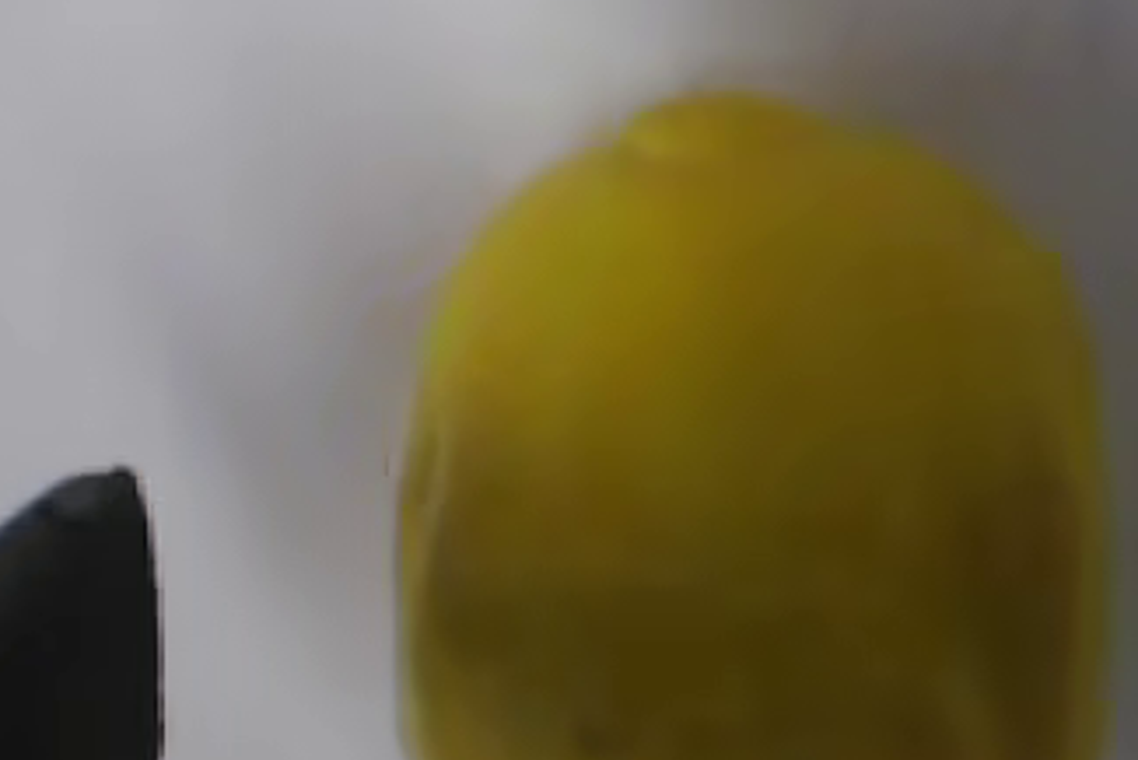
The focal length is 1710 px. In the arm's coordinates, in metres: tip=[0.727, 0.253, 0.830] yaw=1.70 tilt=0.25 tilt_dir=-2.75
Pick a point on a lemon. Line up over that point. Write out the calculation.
Lemon: at (747, 565)
Going straight down, the gripper lands at: (654, 612)
Gap right in the picture: about 0.006 m
Gap up in the picture: about 0.008 m
Picture right, in the arm's axes = (cos(yaw), sin(yaw)) = (cos(1.70), sin(1.70)) = (-0.129, 0.992)
Picture up, in the arm's axes = (-sin(yaw), cos(yaw)) = (-0.992, -0.129)
Move = gap right * picture right + gap up * picture up = 0.006 * (-0.129, 0.992) + 0.008 * (-0.992, -0.129) = (-0.009, 0.005) m
New position = tip + move = (0.727, 0.253) + (-0.009, 0.005) = (0.718, 0.258) m
Length of the move = sqrt((-0.009)^2 + 0.005^2) = 0.010 m
Lined up already (within 0.02 m)? 0.010 < 0.02, so yes
